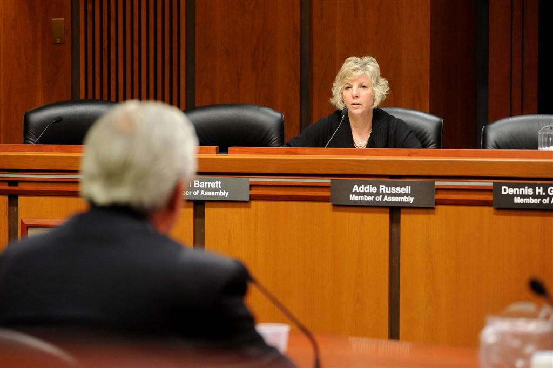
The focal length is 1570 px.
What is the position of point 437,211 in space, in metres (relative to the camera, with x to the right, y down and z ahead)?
(0.54, 0.09, 5.27)

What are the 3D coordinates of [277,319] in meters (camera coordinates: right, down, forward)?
(0.00, 0.47, 5.43)

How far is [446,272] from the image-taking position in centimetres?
518

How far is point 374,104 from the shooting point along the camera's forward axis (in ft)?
26.8

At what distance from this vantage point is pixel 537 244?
16.7ft

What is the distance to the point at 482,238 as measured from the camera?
16.9ft

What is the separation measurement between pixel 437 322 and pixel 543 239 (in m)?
0.45

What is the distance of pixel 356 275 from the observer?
5344 mm

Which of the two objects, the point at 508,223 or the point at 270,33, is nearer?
the point at 508,223

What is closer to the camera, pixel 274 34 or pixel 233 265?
pixel 233 265

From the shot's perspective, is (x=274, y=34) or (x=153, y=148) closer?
(x=153, y=148)

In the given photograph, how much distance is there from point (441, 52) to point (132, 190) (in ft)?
31.0

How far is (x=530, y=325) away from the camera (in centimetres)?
256

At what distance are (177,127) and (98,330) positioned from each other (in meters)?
0.37

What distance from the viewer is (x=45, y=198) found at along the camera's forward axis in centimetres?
585

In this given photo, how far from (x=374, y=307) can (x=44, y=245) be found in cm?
303

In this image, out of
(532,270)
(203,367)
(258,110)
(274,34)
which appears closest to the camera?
(203,367)

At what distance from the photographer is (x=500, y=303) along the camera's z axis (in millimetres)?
5109

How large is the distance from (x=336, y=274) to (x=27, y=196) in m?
1.26

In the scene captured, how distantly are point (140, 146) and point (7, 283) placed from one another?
29 cm

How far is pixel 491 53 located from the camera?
12.1 m

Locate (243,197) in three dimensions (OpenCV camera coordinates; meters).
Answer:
(-0.12, 0.05, 5.59)

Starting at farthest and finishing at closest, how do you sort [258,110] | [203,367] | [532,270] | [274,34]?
[274,34], [258,110], [532,270], [203,367]
